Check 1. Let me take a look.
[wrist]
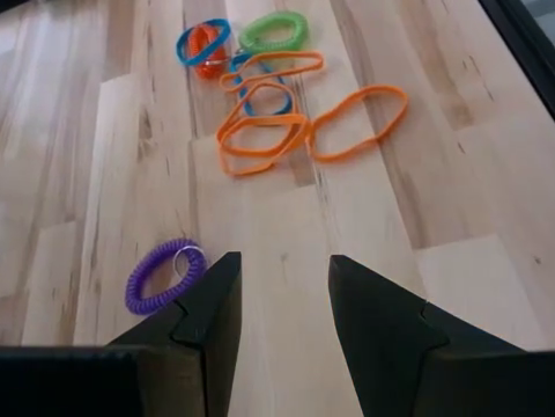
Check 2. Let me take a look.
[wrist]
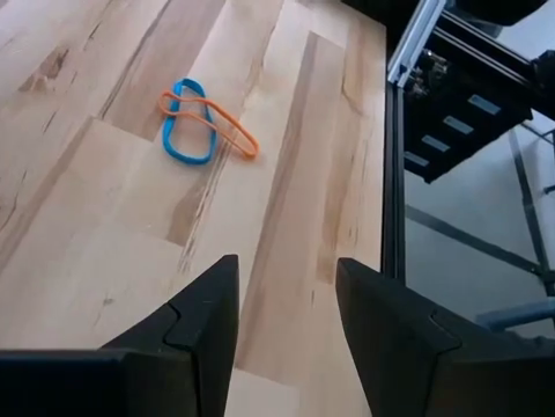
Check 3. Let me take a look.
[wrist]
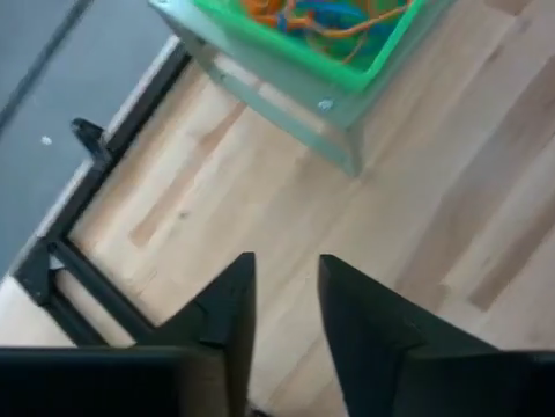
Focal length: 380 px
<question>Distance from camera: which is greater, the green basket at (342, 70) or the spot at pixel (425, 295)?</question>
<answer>the spot at pixel (425, 295)</answer>
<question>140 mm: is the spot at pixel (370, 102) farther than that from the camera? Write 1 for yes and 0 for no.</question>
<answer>1</answer>
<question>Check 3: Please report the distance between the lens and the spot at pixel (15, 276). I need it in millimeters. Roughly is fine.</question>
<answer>433 mm</answer>
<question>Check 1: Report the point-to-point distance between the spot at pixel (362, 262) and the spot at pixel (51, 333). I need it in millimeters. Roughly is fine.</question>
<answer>212 mm</answer>
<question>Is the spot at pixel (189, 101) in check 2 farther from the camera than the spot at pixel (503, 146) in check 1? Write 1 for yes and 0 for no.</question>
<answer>1</answer>
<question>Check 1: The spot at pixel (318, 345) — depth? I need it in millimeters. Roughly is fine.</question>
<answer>201 mm</answer>
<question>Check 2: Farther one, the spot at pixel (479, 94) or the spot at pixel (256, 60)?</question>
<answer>the spot at pixel (479, 94)</answer>
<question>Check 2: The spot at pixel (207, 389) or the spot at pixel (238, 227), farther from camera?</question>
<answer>the spot at pixel (238, 227)</answer>
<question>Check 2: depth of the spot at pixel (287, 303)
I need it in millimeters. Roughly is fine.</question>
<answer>234 mm</answer>
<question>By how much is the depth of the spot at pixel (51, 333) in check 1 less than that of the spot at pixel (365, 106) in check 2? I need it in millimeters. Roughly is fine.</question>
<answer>123 mm</answer>
